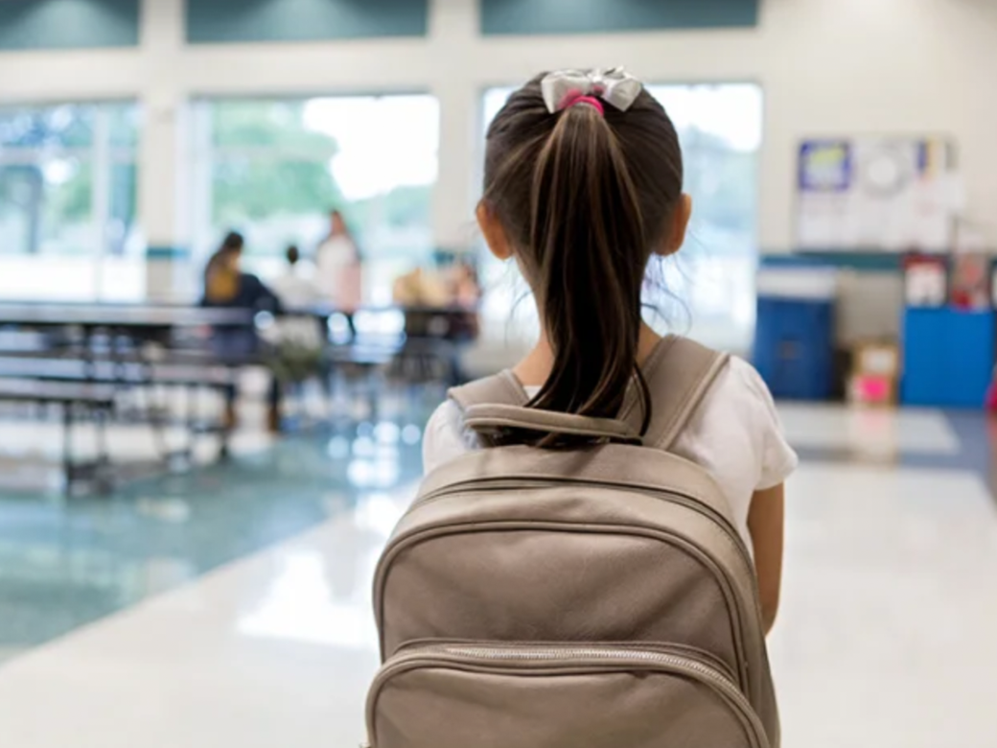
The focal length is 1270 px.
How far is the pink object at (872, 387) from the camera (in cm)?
958.6
